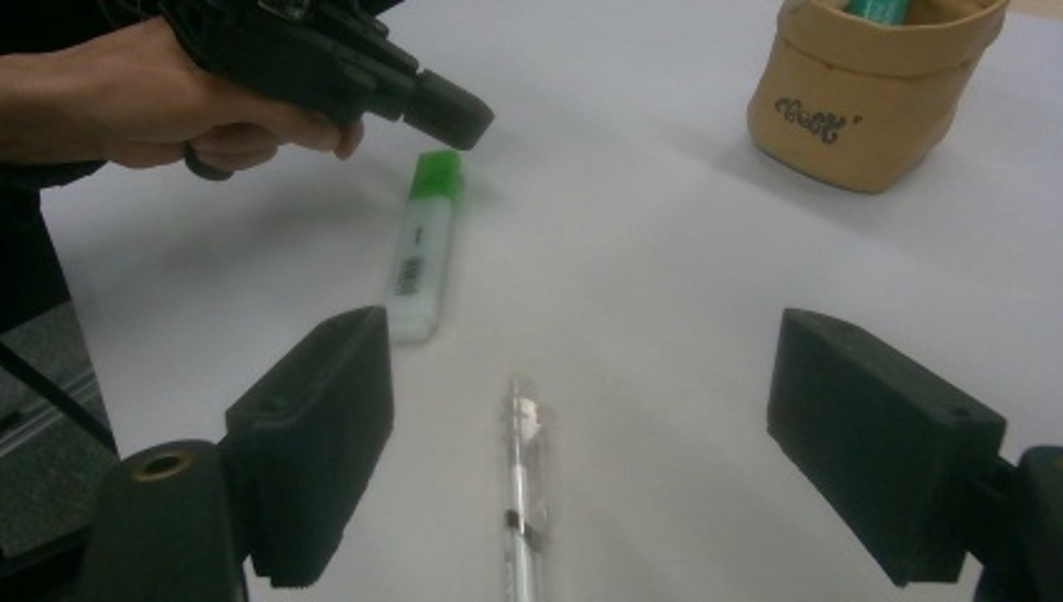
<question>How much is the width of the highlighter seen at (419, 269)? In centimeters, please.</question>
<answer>2.3 centimeters</answer>
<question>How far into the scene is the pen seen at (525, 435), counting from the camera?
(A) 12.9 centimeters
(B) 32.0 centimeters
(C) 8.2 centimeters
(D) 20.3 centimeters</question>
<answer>(D)</answer>
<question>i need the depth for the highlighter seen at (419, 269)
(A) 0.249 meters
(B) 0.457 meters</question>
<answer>(A)</answer>
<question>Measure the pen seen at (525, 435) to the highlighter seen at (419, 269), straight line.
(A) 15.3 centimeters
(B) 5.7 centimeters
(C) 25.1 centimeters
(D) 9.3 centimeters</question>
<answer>(D)</answer>
